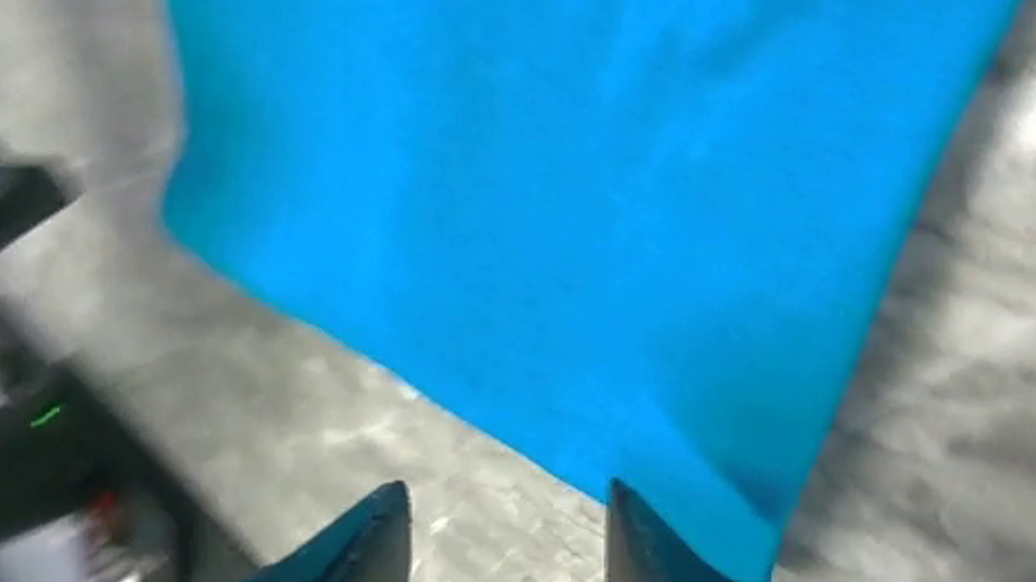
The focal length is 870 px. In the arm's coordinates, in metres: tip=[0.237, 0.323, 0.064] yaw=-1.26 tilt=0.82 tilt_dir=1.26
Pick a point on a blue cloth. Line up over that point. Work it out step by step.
Blue cloth: at (578, 144)
Going straight down, the gripper lands at: (648, 423)
Gap right in the picture: about -0.020 m
Gap up in the picture: about 0.054 m
Picture right, in the arm's axes = (cos(yaw), sin(yaw)) = (cos(-1.26), sin(-1.26)) = (0.306, -0.952)
Picture up, in the arm's axes = (-sin(yaw), cos(yaw)) = (0.952, 0.306)
Move = gap right * picture right + gap up * picture up = -0.020 * (0.306, -0.952) + 0.054 * (0.952, 0.306) = (0.045, 0.036) m
New position = tip + move = (0.237, 0.323) + (0.045, 0.036) = (0.282, 0.359) m
Length of the move = sqrt(0.045^2 + 0.036^2) = 0.058 m
Lined up before moving (within 0.02 m)? 0.058 >= 0.02, so no
